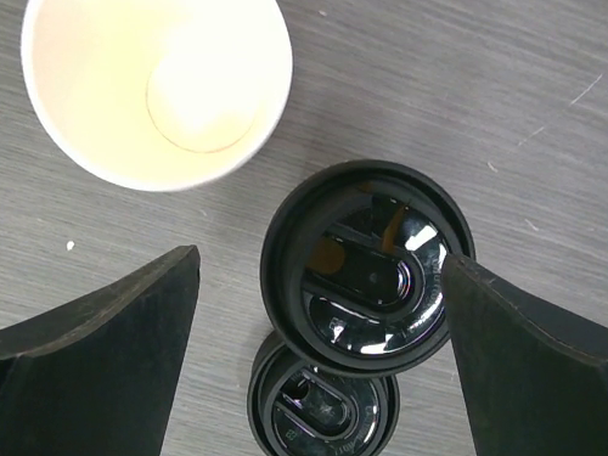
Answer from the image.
- Given the black-lidded white paper cup at column 364, row 268 and the spot at column 522, row 203, return the one farther from the camera.
- the spot at column 522, row 203
- Am I right that the spot at column 446, row 269 is closer to the camera than the spot at column 341, row 442, or not?
- yes
- How much distance lies between the spot at column 522, row 203 and the black-lidded white paper cup at column 364, row 268, point to point?
- around 17.7 cm
- What's the z-distance of the spot at column 578, row 355 from the camera?
- around 6.9 cm
- How far into the scene is the spot at column 445, row 280, counting from the camera?
- around 14.4 cm
- If I'm looking through this camera, how far away is the spot at column 392, row 55?
- around 28.8 cm
- Need depth of the spot at column 386, row 386 from the camera.
- around 27.5 cm
